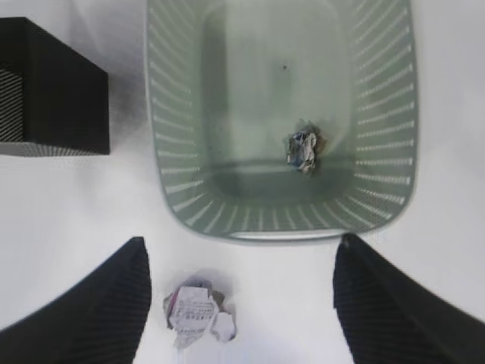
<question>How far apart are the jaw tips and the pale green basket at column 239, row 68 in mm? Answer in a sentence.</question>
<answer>Right now, the pale green basket is 215 mm from the gripper tips.</answer>
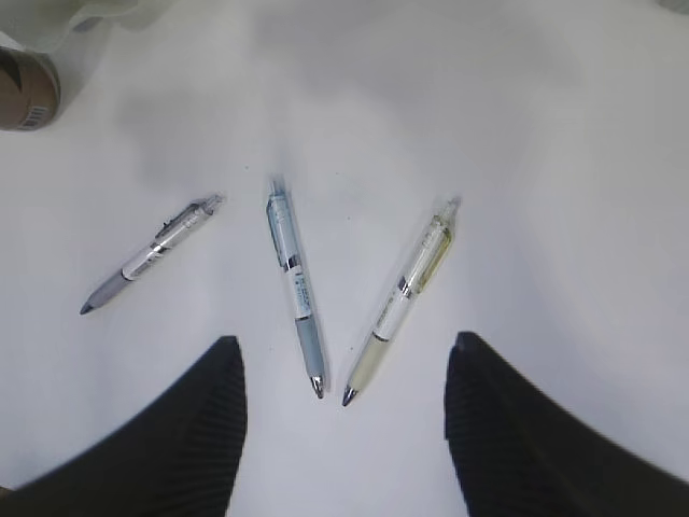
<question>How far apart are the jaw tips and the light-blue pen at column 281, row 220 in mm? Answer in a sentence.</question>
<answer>Right now, the light-blue pen is 230 mm from the gripper tips.</answer>
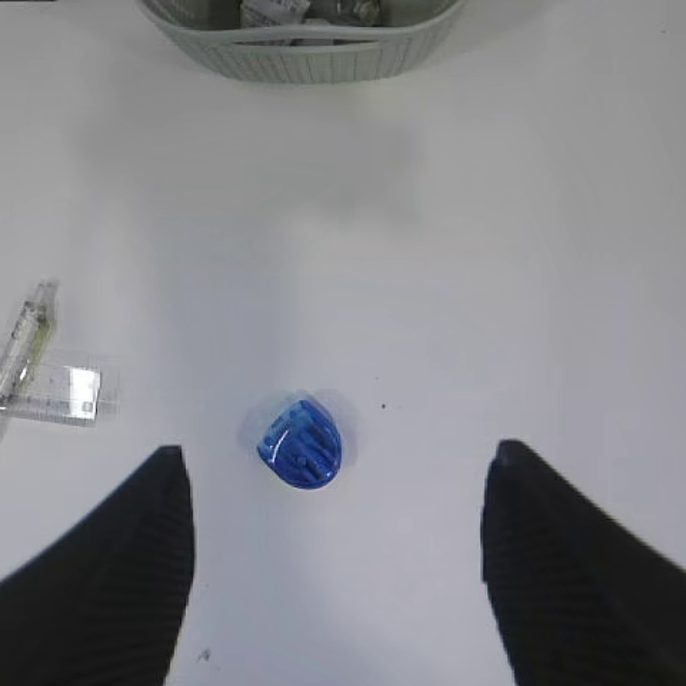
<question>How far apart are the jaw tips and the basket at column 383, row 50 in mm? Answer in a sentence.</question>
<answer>Right now, the basket is 222 mm from the gripper tips.</answer>
